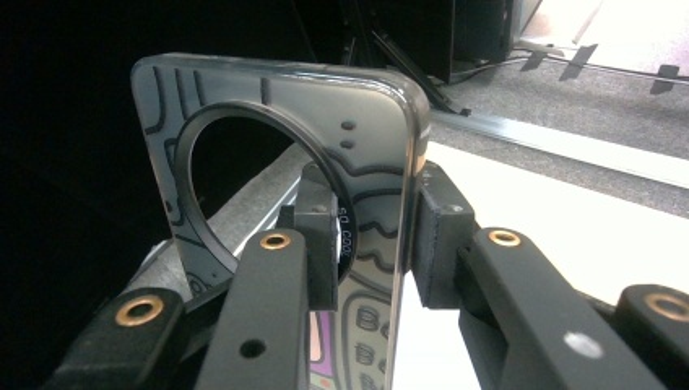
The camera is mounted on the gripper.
Input: What's the distance to point 470,298 from the camera position (cm)?
Output: 7.4 centimetres
Input: What's the distance to the grey phone case @ 285,171 from the camera position (cm)?
Output: 123.9 centimetres
Input: What's the distance to point 303,121 from the camera position (cm)?
Output: 8.3 centimetres
